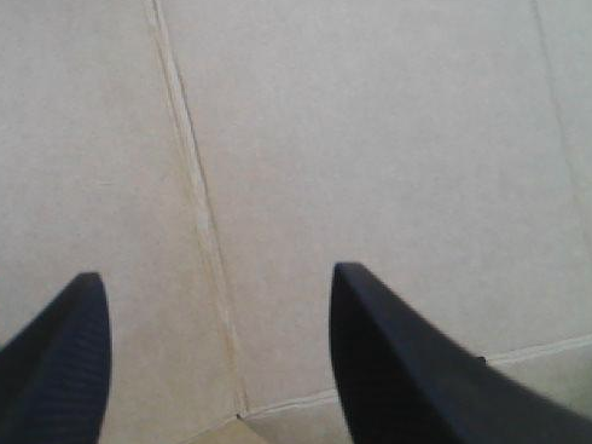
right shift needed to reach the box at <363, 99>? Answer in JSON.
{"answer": true}

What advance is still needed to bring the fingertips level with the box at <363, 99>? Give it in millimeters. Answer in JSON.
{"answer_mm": 175}

